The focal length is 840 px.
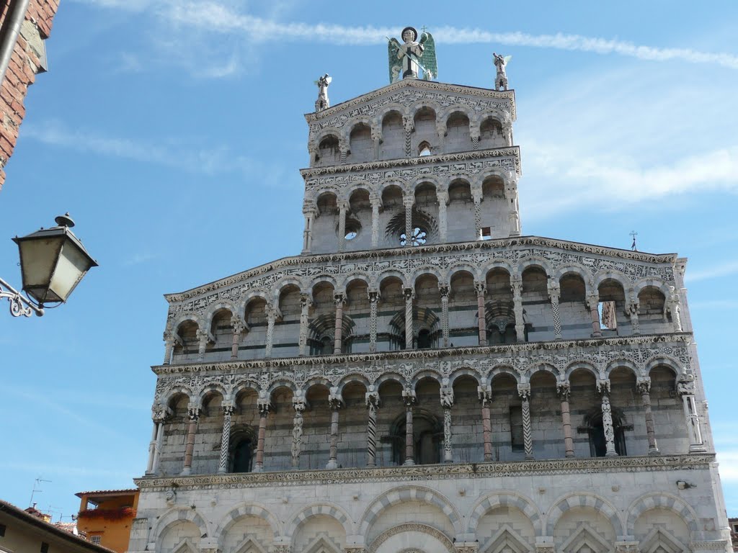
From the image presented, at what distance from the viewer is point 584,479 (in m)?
21.0

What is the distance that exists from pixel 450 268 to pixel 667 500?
8615mm

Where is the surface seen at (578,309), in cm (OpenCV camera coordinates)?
(600, 96, 2408)

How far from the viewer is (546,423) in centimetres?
2270

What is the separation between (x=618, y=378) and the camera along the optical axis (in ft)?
74.6

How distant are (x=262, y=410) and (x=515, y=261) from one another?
843cm

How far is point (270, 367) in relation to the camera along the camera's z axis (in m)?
24.2

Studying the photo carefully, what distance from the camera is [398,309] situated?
2522 cm

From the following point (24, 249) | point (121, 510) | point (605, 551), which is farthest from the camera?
point (121, 510)

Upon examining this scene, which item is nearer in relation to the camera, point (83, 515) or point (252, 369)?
point (252, 369)

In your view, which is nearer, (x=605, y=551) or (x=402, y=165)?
(x=605, y=551)

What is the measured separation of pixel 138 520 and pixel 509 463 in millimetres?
10104

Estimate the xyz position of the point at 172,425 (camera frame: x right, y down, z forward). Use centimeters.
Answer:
(-578, 438, 2472)

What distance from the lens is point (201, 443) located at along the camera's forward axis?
2450cm

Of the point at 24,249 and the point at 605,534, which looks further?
the point at 605,534

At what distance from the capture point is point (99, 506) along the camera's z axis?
35.1 metres

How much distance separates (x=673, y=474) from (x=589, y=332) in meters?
4.58

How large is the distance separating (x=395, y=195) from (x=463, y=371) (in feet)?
23.8

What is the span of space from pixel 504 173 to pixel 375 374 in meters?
7.88

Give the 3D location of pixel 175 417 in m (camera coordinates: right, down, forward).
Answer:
(-5.71, 4.18, 24.80)

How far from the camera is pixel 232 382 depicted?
24.3 metres

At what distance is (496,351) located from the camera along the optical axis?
22906mm

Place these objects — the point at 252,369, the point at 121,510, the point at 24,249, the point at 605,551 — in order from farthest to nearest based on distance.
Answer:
the point at 121,510 > the point at 252,369 > the point at 605,551 > the point at 24,249
